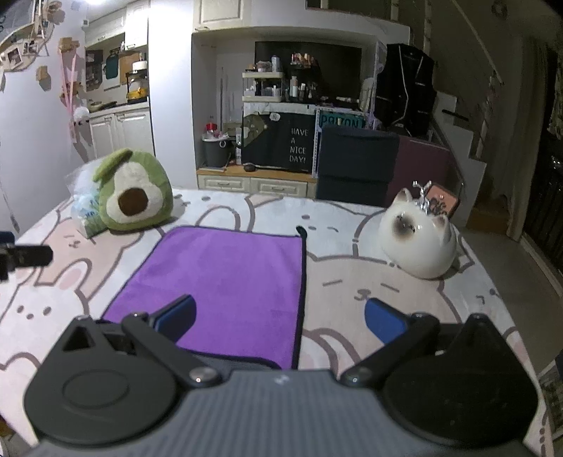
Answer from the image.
### What depth does the camera see the spot at [227, 112] at in feet? Digits only.
7.7

### how far away is the spot at [503, 187] from the spot at [457, 171]
Report lengths in feet. Digits only.
3.3

### Which has more distance from the camera: the spot at [154, 244] or the spot at [381, 52]?
spot at [381, 52]

### The spot at [503, 187] and the spot at [128, 365]: which one is nearer to the camera?
spot at [128, 365]

### The spot at [457, 171] — depth in feet? Digits only.
6.1

